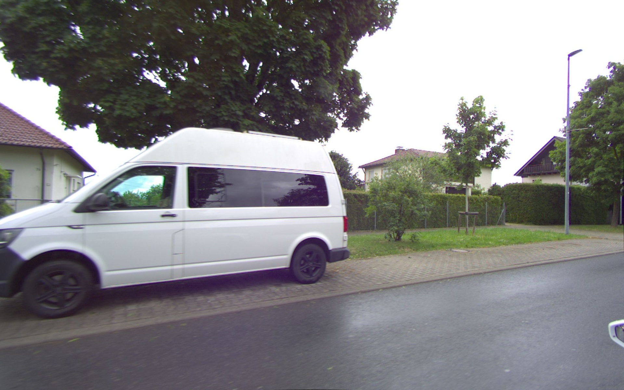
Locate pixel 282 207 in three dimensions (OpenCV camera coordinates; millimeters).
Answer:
(-524, 154, 5214)

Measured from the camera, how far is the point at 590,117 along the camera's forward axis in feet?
66.4

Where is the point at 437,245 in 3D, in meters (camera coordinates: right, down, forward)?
(3.98, 1.49, 10.35)

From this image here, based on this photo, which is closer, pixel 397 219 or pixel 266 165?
pixel 266 165

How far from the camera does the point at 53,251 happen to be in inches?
158

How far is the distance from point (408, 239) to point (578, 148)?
679 inches

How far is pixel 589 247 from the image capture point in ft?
35.1

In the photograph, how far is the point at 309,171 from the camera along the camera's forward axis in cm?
567

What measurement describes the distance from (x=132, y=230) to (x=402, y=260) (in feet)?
19.0

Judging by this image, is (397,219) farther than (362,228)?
No

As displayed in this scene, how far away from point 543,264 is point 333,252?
5.69 m

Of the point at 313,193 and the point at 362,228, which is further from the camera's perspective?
the point at 362,228

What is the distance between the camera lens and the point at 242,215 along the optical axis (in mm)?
4854

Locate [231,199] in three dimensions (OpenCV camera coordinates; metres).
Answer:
(-1.26, 0.03, 4.89)

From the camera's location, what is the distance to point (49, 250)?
13.0 ft

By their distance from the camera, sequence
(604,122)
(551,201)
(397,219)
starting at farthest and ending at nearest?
(551,201) > (604,122) > (397,219)

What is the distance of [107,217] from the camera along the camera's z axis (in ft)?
13.0

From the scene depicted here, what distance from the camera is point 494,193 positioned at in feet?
83.9

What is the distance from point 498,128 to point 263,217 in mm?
13234

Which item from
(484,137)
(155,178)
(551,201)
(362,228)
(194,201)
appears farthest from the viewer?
(551,201)

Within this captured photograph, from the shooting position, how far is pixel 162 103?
5.98 metres

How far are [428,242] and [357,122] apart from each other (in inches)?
176

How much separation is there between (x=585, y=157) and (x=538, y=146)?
28024 mm
